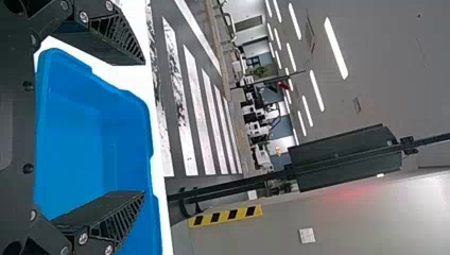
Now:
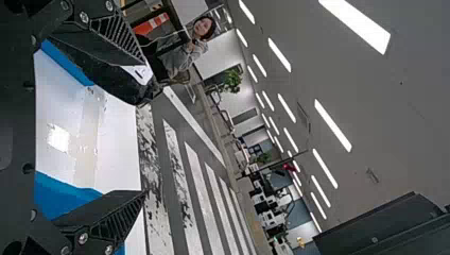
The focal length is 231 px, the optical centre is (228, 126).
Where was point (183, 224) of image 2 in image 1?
[177, 123]
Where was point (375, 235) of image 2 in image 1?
[337, 152]
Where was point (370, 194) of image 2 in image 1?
[350, 121]
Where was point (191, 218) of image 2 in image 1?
[185, 118]
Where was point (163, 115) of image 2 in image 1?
[163, 12]
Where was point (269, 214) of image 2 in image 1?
[255, 124]
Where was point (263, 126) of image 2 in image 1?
[266, 38]
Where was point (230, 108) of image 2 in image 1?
[235, 12]
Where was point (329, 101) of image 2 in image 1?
[340, 22]
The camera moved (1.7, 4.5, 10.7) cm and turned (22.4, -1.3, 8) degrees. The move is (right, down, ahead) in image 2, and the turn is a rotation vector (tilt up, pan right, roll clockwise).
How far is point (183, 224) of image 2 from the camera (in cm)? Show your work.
Match in image 1: (177, 123)
Lens distortion: small
With the camera's turn undone = (177, 123) rotated by (-22.4, 1.3, -8) degrees = (185, 225)
Shift in x = 185 − 183 = 2 px, too small to triangulate
Depth ≈ 253.1 cm
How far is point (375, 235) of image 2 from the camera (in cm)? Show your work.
Match in image 1: (337, 152)
Lens distortion: small
With the camera's turn undone = (337, 152) rotated by (-22.4, 1.3, -8) degrees = (367, 235)
Shift in x = 367 − 375 = -8 px, too small to triangulate
Depth ≈ 131.5 cm
